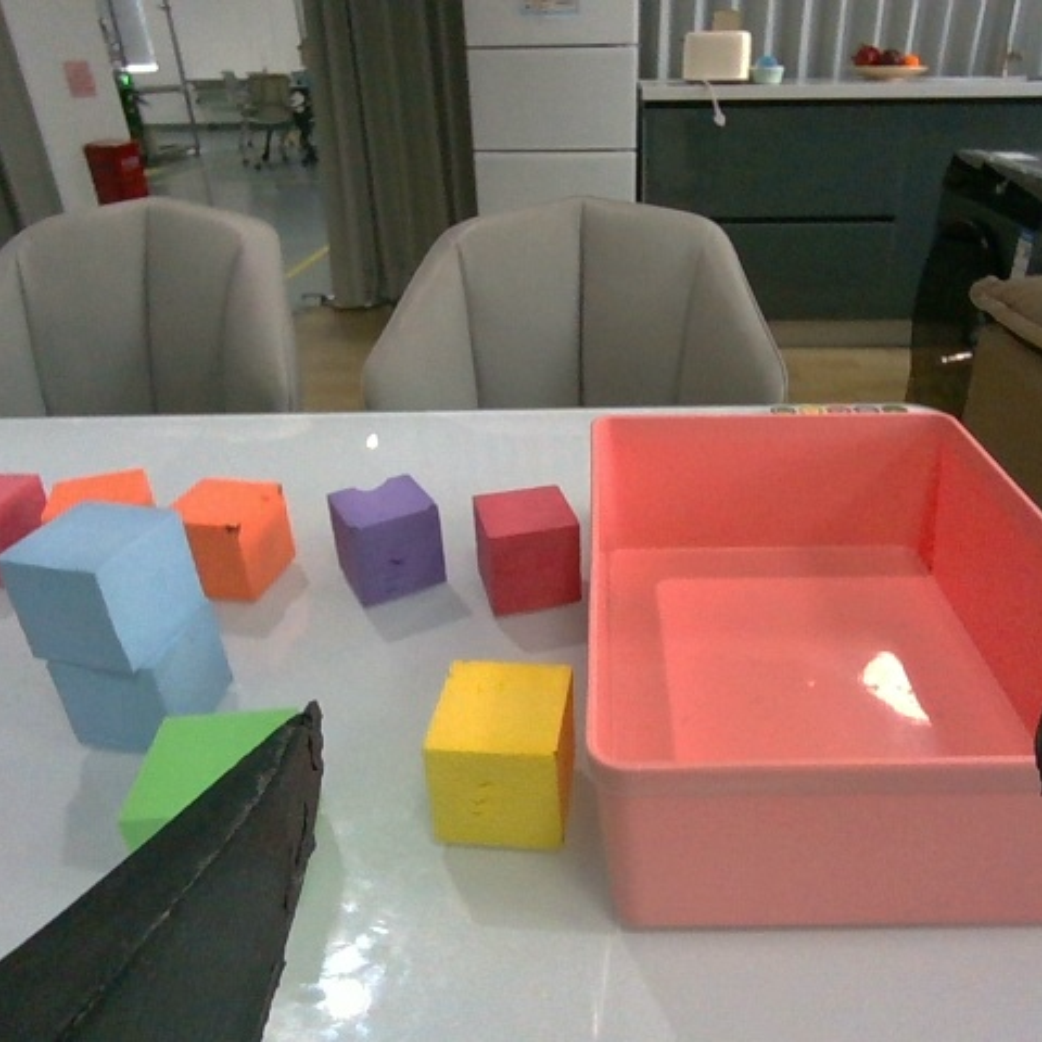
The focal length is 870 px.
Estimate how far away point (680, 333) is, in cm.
103.4
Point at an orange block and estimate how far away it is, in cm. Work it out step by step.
Location: (237, 519)
Edges: (221, 480), (262, 593)
Size in the image = sqrt((262 - 221)^2 + (593 - 480)^2) = 120 px
Physical size: about 8.4 cm
Depth = focal length * physical size / size in the image = 870 * 8.4 / 120 = 60.9 cm
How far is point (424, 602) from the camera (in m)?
0.587
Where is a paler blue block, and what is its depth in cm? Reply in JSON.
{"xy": [118, 710], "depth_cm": 44.9}
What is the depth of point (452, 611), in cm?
57.9
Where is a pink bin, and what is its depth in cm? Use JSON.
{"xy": [841, 617], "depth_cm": 55.6}
